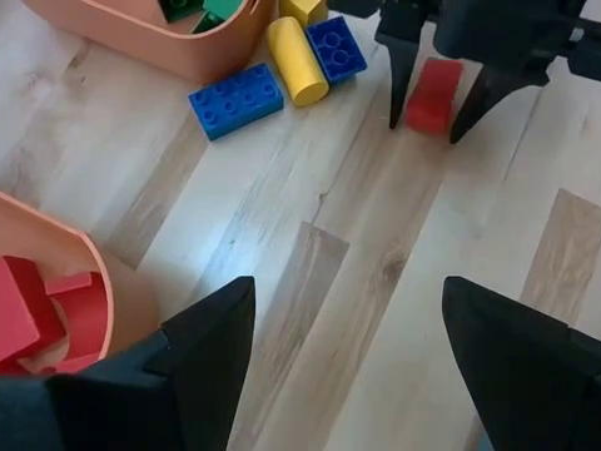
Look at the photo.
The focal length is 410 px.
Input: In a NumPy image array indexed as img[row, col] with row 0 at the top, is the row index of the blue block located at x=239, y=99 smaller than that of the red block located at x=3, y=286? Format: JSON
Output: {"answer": "yes"}
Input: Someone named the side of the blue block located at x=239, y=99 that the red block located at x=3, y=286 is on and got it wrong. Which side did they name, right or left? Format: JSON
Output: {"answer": "right"}
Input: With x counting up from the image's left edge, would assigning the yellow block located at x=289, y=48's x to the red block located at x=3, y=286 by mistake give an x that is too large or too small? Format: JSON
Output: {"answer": "too large"}
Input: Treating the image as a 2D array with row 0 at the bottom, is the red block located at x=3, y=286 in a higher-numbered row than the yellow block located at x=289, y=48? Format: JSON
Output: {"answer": "no"}
